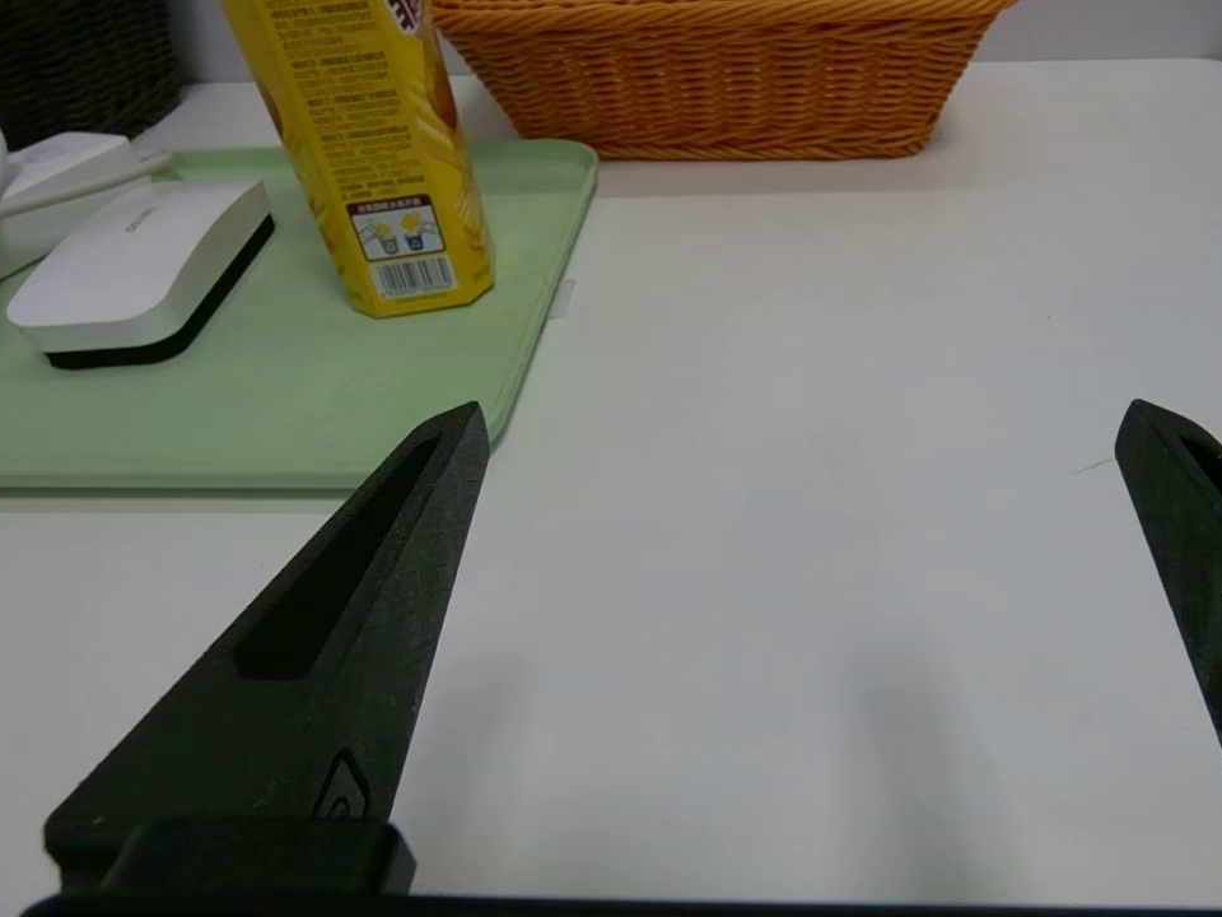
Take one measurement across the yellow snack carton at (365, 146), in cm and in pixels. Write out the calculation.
Real size ≈ 6.0 cm
Opposite edges: (293, 165), (457, 124)
Size in the image = √((457 − 293)² + (165 − 124)²) = 169 px
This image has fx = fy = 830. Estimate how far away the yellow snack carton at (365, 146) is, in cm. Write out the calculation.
Depth = focal length × real size / size in the image = 830 × 6.0 / 169 = 29.5 cm
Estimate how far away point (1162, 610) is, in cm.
22.1
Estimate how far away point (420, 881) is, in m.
0.175
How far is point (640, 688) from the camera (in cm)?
21.0
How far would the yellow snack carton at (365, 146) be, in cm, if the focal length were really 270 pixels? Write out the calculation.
Depth = focal length × real size / size in the image = 270 × 6.0 / 169 = 9.6 cm
